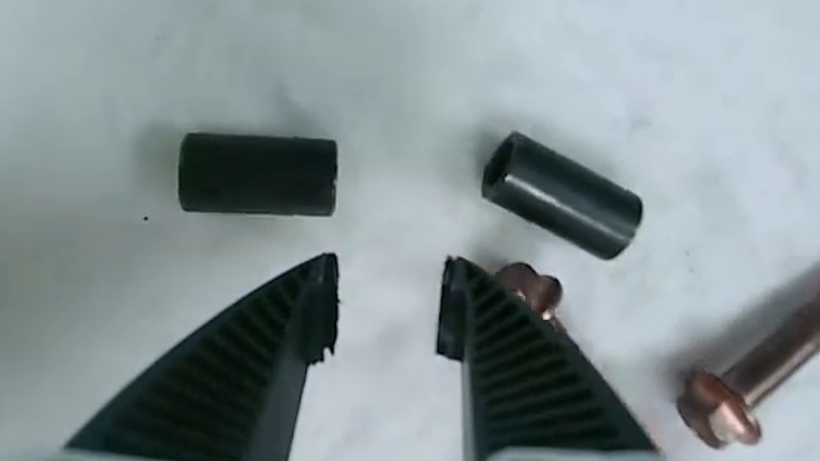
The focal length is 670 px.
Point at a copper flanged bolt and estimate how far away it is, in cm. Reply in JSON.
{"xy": [759, 371], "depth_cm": 15.6}
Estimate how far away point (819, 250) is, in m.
0.170
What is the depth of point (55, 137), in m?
0.149
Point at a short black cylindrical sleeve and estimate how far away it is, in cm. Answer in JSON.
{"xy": [258, 174], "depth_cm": 14.3}
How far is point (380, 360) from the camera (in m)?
0.157
